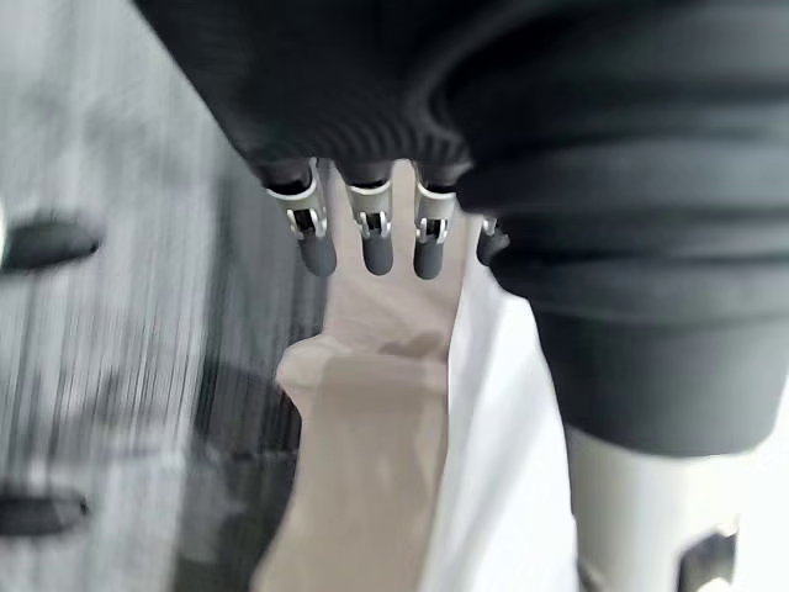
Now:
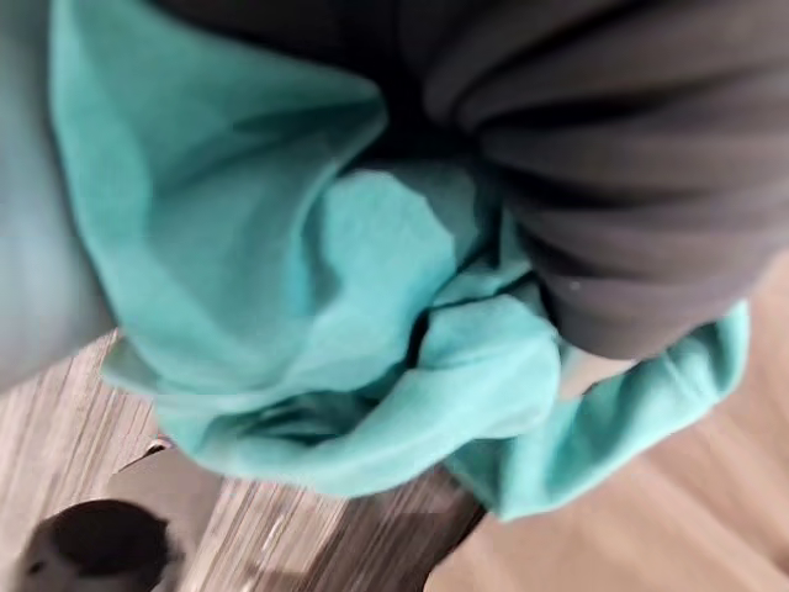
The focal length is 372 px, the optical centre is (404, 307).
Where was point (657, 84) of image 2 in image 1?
on the gripper
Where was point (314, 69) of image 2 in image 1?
out of view
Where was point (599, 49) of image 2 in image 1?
out of view
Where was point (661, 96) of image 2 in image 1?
on the gripper
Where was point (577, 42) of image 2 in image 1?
on the gripper
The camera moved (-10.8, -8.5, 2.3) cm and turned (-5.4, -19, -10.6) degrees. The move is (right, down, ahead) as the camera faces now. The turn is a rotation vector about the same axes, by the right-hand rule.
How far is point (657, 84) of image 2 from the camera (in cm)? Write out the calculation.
Match in image 1: it moves with the camera, so can't triangulate
Depth by eye ~ 6.0 cm
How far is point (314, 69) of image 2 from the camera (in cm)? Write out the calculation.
Match in image 1: out of view, so can't triangulate
Depth by eye ~ 9.5 cm
